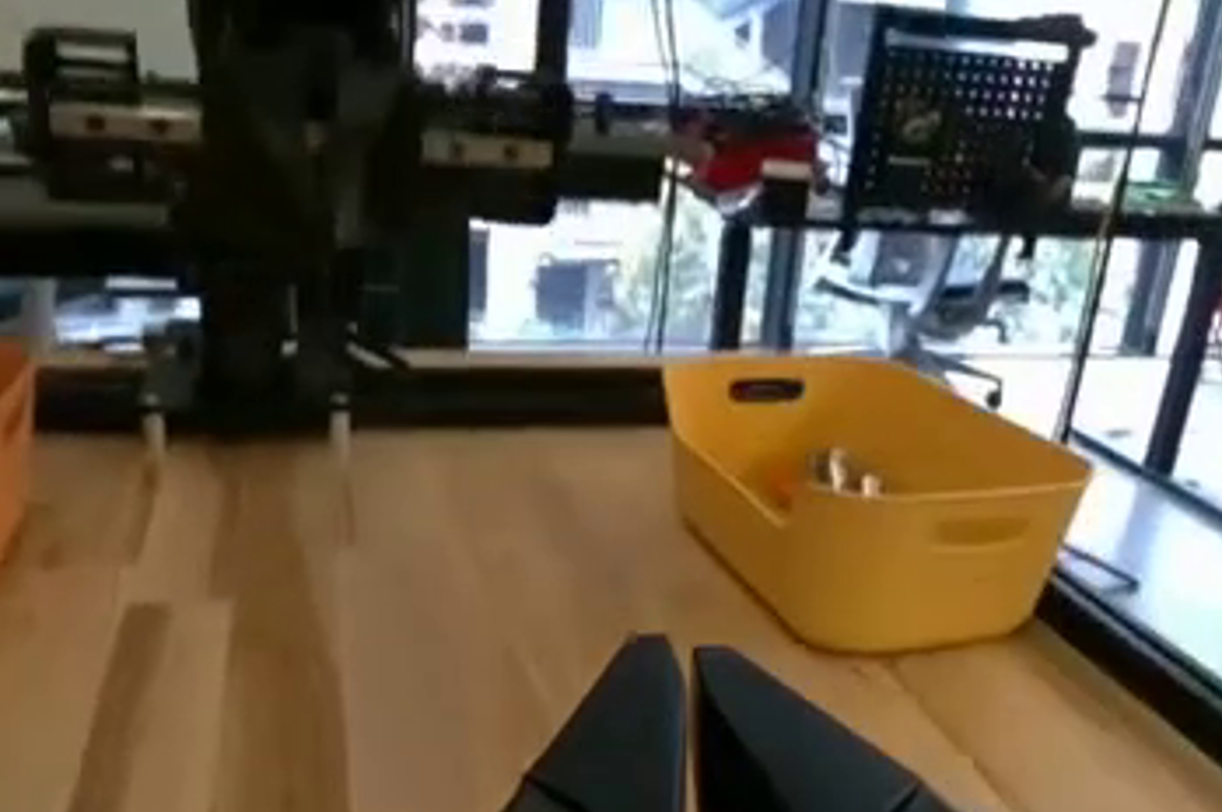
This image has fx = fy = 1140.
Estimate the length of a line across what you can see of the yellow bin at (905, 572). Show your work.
Physical span: about 19.0 cm
Edge pixels: (681, 505), (1076, 505)
Span in pixels = 1076 - 681 = 395 px
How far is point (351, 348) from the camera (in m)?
0.773
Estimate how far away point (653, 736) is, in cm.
8.1
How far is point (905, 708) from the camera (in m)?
0.451
